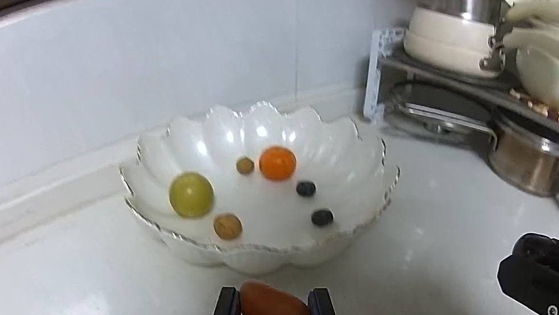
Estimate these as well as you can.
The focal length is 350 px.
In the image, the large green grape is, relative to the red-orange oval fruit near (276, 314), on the left.
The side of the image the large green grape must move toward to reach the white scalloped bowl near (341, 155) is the right.
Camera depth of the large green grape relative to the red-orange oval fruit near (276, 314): farther.
